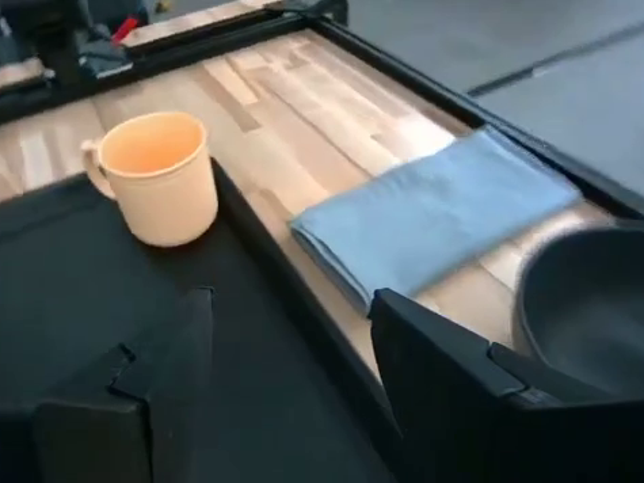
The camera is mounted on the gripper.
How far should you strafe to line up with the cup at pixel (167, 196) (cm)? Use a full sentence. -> The lateral move that lines the hand up with the cup at pixel (167, 196) is 8.2 cm to the left.
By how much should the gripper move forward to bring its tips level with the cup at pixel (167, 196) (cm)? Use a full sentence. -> In the pointing direction, the distance still to close between the jaws and the cup at pixel (167, 196) is 23.5 cm.
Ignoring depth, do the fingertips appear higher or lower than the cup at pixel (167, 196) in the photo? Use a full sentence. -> The fingertips are lower in the photo.
